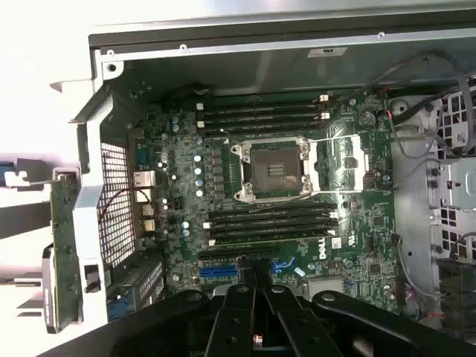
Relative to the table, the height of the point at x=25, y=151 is 0.0 cm.
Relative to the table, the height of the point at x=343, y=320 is 27.0 cm.
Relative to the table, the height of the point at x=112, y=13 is 16.7 cm.
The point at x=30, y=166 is 2.2 cm above the table.
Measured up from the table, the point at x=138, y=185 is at 4.5 cm.
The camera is 36.7 cm above the table.
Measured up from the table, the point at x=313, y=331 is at 28.7 cm.
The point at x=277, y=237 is 1.7 cm above the table.
